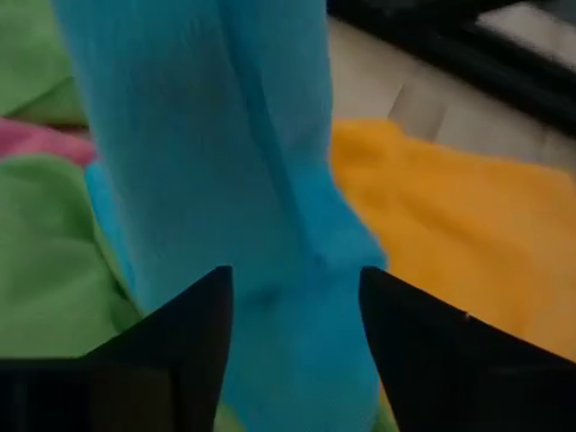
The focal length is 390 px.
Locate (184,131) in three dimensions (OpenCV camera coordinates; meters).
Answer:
(-0.030, -0.024, 0.111)

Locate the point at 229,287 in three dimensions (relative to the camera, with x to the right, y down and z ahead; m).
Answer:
(-0.015, 0.018, 0.098)

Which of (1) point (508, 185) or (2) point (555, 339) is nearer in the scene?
(2) point (555, 339)

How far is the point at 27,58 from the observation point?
0.852 feet

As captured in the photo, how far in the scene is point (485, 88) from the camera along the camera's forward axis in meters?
0.37

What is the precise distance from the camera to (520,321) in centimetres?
26.1

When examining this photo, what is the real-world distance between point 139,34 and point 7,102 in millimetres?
211

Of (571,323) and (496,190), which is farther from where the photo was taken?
(496,190)

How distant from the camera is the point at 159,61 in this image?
99 millimetres

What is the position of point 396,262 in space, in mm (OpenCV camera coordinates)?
(71, 30, 259)

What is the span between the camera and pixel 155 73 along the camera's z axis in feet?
0.33

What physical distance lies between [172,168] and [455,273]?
0.22m

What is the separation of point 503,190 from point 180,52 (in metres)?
0.28

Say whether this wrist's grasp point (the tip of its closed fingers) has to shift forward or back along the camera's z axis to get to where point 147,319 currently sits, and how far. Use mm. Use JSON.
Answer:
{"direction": "back", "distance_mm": 40}

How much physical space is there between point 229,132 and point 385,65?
0.30 metres

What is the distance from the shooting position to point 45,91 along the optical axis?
0.24m

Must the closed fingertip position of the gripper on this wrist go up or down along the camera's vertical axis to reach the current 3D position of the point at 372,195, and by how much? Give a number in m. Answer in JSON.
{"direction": "up", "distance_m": 0.034}

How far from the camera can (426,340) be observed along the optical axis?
0.07m

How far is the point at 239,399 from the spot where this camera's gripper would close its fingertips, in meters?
0.08

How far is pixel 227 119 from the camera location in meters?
0.11

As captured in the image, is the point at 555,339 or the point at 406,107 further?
the point at 406,107

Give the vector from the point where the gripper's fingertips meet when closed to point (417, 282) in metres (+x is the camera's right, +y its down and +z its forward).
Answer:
(0.080, 0.023, 0.147)

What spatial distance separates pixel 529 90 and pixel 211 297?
0.40 meters

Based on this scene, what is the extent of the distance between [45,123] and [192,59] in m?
0.20

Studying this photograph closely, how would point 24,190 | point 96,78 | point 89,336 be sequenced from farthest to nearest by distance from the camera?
1. point 24,190
2. point 89,336
3. point 96,78

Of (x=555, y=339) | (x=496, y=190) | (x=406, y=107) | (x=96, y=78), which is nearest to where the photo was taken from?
(x=96, y=78)

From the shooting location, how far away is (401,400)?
82 mm
